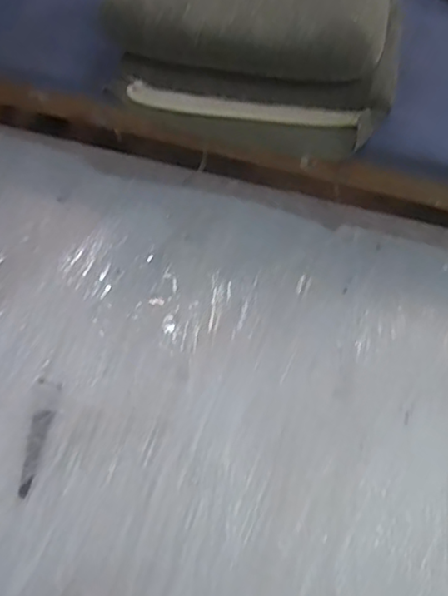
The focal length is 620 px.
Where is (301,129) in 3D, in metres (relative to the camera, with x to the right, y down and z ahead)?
(0.127, -0.278, 1.021)

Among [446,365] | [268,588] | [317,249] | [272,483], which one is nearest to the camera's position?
[268,588]

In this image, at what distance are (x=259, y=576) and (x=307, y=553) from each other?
6.1cm

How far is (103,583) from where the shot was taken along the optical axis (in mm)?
675

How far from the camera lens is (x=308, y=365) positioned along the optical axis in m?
0.846

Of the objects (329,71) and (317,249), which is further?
(317,249)

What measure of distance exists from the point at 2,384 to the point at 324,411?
0.425 meters

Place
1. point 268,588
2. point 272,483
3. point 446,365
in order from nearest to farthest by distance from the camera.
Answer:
point 268,588 → point 272,483 → point 446,365

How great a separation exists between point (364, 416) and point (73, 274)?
1.559ft

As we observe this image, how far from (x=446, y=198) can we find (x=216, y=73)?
43.6 centimetres

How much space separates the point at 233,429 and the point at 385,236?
434 mm

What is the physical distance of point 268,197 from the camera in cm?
110.6

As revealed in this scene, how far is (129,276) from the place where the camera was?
3.056 ft

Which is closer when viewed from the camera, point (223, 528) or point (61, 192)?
point (223, 528)

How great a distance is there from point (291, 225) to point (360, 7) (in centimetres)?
35.3

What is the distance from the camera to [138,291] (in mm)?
909

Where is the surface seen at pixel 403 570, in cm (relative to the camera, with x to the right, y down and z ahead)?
(20.0, 30.3, 68.8)

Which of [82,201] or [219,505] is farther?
[82,201]

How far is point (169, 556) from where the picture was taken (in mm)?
692

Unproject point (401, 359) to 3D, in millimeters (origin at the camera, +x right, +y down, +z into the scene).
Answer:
(245, 84, 854)

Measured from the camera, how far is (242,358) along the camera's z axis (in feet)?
2.797

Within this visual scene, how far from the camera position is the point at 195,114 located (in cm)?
102.8

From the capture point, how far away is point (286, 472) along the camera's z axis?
2.460 ft
